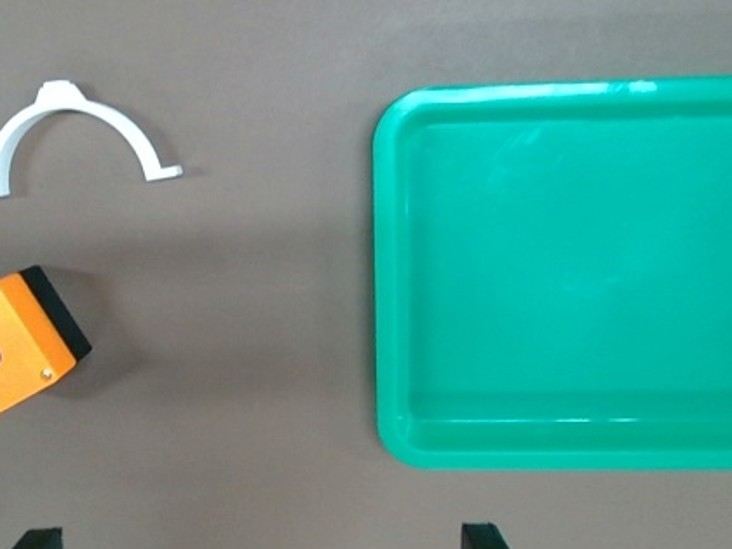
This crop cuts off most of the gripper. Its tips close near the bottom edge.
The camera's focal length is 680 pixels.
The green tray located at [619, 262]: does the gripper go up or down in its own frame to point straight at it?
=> Up
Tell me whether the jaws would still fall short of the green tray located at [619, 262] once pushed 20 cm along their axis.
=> Yes
